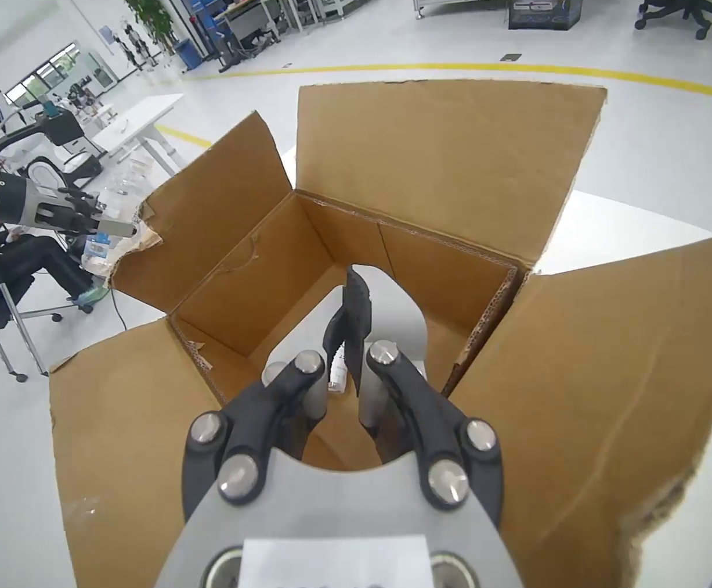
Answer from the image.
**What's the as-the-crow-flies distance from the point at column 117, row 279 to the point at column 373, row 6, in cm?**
roughly 517.4 centimetres

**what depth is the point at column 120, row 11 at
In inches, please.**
roughly 148.5 inches

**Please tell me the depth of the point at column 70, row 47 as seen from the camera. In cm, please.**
roughly 368.0 centimetres

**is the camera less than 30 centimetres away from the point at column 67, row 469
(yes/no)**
yes

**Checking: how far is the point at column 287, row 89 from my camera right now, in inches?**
roughly 111.1 inches

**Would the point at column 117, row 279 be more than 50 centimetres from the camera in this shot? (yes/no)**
no

